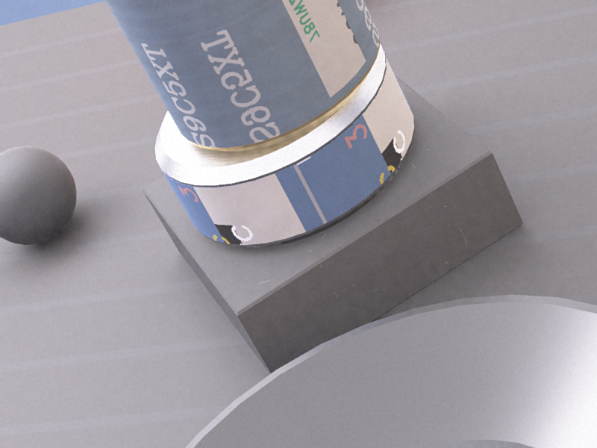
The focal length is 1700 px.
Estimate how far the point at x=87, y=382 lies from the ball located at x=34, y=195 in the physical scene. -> Estimated: 9.7 cm.
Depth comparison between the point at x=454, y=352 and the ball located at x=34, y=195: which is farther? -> That's the ball located at x=34, y=195.
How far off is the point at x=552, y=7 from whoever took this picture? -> Around 67.0 cm.
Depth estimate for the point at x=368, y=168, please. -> Roughly 55.0 cm.
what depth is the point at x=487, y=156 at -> The point at x=487, y=156 sits about 55.3 cm away.
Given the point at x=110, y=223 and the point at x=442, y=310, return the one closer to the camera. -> The point at x=442, y=310 is closest.
